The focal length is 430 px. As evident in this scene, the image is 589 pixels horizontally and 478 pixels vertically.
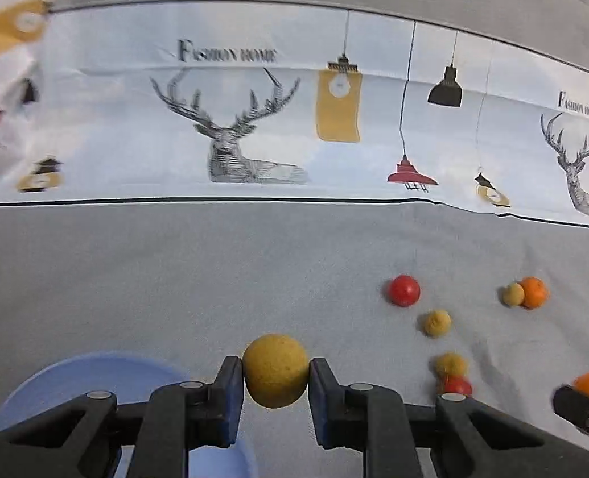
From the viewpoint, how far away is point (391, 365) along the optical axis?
1.180ft

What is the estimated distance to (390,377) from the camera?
1.151 feet

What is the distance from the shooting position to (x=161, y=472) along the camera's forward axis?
0.062 metres

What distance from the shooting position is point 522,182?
0.624 meters

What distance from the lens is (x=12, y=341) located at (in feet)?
0.966

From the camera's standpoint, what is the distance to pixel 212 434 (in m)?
0.095

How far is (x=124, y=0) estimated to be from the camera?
432 mm

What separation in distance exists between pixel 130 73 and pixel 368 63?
0.316 meters

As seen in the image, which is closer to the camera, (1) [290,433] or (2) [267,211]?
(1) [290,433]

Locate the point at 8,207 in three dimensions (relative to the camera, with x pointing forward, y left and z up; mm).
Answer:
(395, 318, 40)

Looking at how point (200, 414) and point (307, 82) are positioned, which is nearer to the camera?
point (200, 414)

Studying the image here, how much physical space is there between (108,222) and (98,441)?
14.92 inches

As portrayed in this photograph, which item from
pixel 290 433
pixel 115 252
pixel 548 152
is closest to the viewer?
pixel 290 433

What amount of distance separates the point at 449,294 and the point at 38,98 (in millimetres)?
564

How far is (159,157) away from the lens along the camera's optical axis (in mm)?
503

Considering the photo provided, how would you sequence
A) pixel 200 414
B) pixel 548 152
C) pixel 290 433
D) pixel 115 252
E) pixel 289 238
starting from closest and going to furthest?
pixel 200 414 < pixel 290 433 < pixel 115 252 < pixel 289 238 < pixel 548 152

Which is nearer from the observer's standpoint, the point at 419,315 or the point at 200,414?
the point at 200,414

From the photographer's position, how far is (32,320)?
0.315 m

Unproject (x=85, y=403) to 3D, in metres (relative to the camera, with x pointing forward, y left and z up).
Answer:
(0.085, 0.049, -0.038)

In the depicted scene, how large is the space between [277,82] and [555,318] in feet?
1.512

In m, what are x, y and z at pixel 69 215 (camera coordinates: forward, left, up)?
(0.409, 0.240, 0.028)

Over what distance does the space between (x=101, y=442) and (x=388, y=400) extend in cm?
6.8

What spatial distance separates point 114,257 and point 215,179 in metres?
0.160
